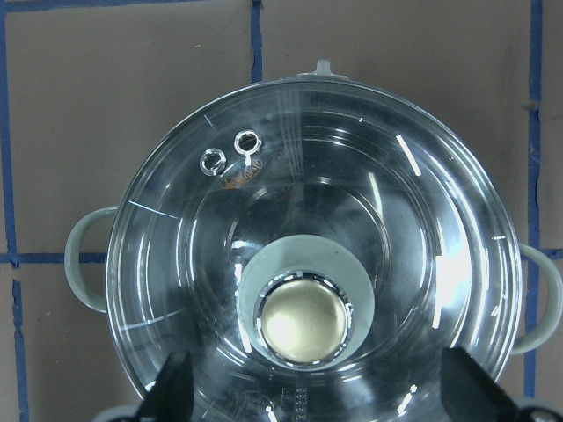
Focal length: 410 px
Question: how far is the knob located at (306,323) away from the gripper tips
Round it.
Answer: 2 cm

